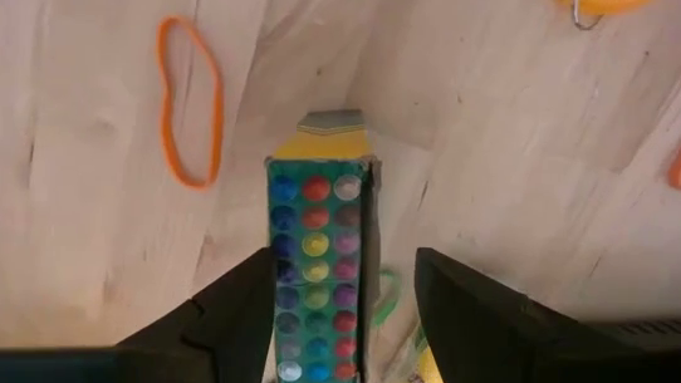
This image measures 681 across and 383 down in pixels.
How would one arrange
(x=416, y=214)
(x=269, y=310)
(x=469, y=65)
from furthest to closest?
(x=416, y=214) > (x=469, y=65) > (x=269, y=310)

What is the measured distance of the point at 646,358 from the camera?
1.80 inches

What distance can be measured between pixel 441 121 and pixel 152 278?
0.557 feet

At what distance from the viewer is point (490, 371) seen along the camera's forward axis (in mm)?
74

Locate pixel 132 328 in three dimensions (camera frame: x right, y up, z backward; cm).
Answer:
(-11.8, -7.8, -22.3)

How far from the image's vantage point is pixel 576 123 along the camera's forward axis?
197mm

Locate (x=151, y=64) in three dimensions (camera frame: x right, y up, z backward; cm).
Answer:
(-8.7, 5.8, -18.1)

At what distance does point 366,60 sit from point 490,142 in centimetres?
7.0

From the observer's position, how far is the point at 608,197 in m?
0.209

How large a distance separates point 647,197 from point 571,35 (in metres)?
0.090

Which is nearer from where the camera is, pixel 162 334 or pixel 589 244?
pixel 162 334

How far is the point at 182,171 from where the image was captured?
196mm

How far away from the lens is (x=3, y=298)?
0.703ft

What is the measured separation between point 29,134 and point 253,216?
11.6 centimetres

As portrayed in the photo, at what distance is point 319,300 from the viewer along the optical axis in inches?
4.25

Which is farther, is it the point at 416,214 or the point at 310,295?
the point at 416,214

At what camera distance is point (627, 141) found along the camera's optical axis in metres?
0.200

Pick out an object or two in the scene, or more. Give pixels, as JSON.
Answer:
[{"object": "orange band", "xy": [189, 96]}]
